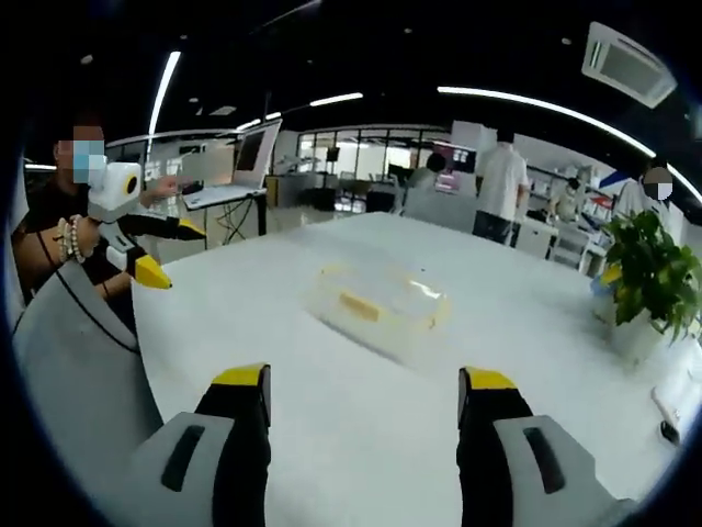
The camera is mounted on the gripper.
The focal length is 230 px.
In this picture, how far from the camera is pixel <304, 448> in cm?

16.5 centimeters.

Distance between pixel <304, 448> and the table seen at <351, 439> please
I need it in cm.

4.7 centimeters.

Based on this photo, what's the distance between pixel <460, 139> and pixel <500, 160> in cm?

266.4 centimeters.

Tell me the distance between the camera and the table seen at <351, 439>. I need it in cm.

18.1 centimeters.

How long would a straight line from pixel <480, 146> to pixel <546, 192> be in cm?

207.3 centimeters.

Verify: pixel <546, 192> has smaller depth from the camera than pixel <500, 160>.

No.

